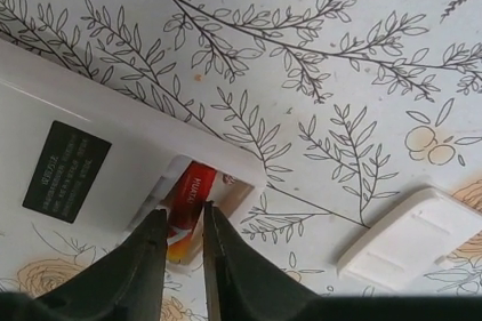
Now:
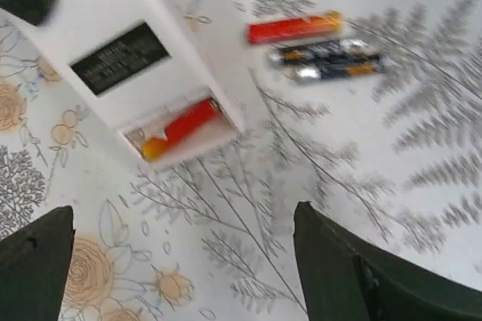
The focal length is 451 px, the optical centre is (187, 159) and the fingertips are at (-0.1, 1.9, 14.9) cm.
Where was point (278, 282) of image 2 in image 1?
[300, 206]
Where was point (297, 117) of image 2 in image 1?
out of view
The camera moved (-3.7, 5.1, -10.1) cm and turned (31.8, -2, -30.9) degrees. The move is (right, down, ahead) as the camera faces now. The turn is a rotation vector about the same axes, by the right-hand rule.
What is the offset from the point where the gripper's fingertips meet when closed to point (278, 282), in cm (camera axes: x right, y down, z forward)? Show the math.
Same point in image 1: (300, 206)
Lens distortion: small
With the camera's turn undone = (300, 206) rotated by (-31.8, 2, 30.9) degrees = (219, 578)
Disparity in y = 578 - 282 = 296 px
Pixels from centre = 578 - 159 = 419 px
Depth = (focal length × move down - pixels from centre × move ahead) / disparity = (451 × 5.1 - 419 × (-10.1)) / 296 = (2300.1 - (-4231.9)) / 296 = 6532 / 296 = 22.1 cm
Right of the camera = (x - centre x) × depth / focal length = (278 - 187) × 22.1 / 451 = 4.5 cm
Down from the camera = (y - centre y) × depth / focal length = (282 - 159) × 22.1 / 451 = 6.0 cm
From the fingertips = (right, down, depth) - fingertips = (4.5, 6.0, 22.1) - (-0.1, 1.9, 14.9) = (4.6, 4.1, 7.2) cm
Between the fingers? no
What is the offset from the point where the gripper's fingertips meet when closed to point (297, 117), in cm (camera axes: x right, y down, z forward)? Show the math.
Same point in image 1: out of view, so can't triangulate
Depth ≈ 22.0 cm
Right of the camera = (x - centre x) × depth / focal length = (297 - 187) × 22.0 / 451 = 5.4 cm
Down from the camera = (y - centre y) × depth / focal length = (117 - 159) × 22.0 / 451 = -2.0 cm
From the fingertips = (right, down, depth) - fingertips = (5.4, -2.0, 22.0) - (-0.1, 1.9, 14.9) = (5.5, -3.9, 7.1) cm
Between the fingers? no
